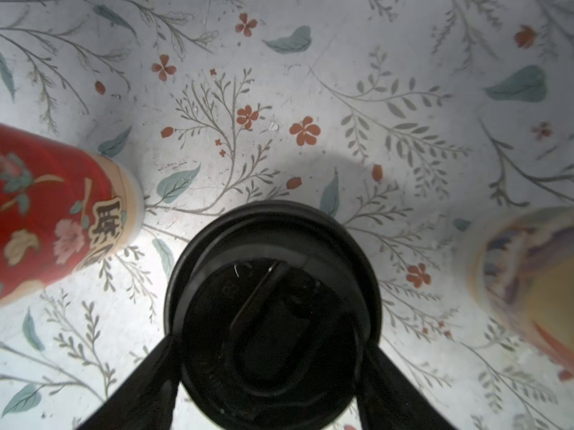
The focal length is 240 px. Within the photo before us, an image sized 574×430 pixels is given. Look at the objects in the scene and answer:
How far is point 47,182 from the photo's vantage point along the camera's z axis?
0.081 metres

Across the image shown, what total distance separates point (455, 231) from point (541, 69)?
0.097 m

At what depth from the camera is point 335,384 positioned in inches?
3.56

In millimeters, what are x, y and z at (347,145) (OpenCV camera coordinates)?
(36, -39, 147)

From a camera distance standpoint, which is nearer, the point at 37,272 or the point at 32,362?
the point at 37,272

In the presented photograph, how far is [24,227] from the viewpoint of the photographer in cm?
7.2

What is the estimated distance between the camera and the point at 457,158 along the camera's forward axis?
5.86 inches

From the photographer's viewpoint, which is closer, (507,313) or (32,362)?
(507,313)

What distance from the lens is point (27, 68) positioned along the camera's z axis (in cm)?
13.9

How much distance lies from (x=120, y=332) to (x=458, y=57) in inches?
10.20

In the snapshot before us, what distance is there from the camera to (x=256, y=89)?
143 mm

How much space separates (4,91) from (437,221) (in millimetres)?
280

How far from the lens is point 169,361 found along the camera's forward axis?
0.265 feet

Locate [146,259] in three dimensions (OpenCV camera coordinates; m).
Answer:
(-0.090, 0.026, 0.148)

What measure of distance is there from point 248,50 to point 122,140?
0.093 m

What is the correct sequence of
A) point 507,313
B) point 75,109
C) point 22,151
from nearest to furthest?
point 22,151, point 507,313, point 75,109

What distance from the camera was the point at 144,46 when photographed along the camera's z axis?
140 millimetres

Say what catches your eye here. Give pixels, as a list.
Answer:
- black lid (271, 290)
